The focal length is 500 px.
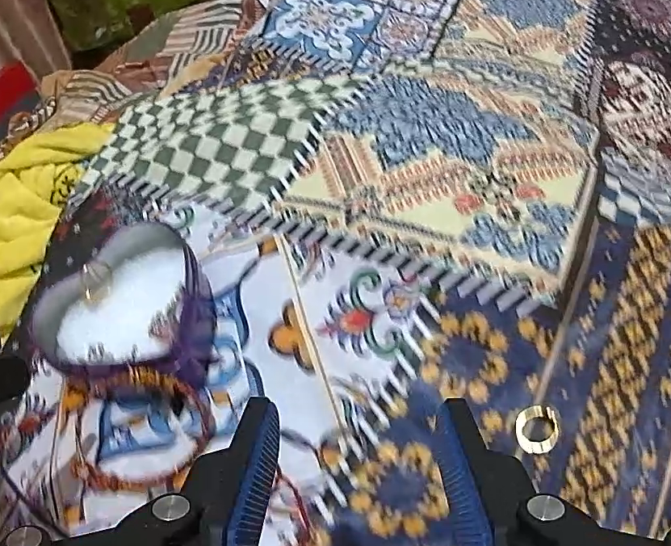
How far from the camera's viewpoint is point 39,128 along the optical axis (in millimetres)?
831

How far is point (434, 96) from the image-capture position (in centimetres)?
34.1

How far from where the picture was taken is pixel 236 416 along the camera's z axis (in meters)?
0.220

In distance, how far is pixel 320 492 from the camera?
0.194 meters

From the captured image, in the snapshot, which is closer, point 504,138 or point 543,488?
point 543,488

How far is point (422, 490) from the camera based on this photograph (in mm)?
188

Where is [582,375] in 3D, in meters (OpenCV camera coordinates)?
(0.113, 0.046, 0.206)

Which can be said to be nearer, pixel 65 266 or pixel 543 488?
pixel 543 488

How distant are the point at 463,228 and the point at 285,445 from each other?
13.6cm

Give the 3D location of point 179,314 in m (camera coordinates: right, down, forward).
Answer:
(-0.071, 0.019, 0.221)

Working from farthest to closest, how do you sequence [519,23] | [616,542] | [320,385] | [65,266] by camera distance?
[519,23]
[65,266]
[320,385]
[616,542]

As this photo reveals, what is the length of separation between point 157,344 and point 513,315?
0.545ft

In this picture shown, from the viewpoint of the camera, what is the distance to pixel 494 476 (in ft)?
0.281

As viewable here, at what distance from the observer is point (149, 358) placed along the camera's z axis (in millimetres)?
207

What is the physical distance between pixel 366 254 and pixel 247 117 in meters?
0.144

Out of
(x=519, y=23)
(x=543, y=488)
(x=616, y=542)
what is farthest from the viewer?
(x=519, y=23)

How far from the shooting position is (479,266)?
23.3 cm

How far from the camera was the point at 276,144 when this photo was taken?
32.0 cm

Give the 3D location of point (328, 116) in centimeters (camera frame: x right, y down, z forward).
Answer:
(-0.5, -10.2, 31.5)

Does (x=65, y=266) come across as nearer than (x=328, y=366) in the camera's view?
No

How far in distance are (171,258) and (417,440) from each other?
0.158 metres

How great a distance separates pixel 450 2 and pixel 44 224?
0.548 m

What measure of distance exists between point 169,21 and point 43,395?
1084 mm
